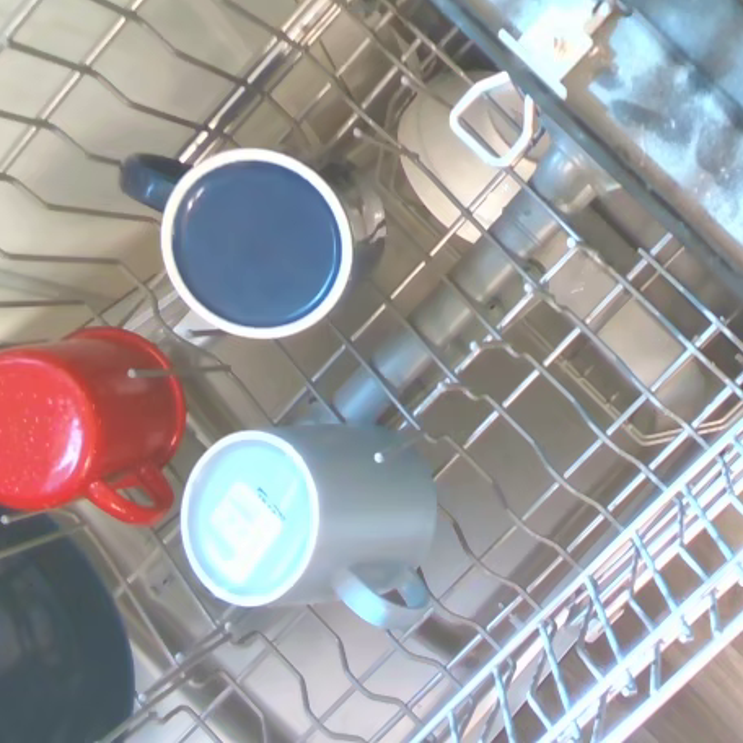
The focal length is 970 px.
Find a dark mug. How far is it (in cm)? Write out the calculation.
Position in the image: (254, 246)
Edge pixels: (162, 243), (383, 243)
Span in pixels = 383 - 162 = 221 px
Physical span ≈ 10.1 cm
Depth = focal length × physical span / span in pixels = 970 × 10.1 / 221 = 44.3 cm
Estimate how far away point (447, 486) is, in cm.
56.3
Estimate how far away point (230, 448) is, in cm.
44.7
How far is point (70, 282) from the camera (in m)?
0.530
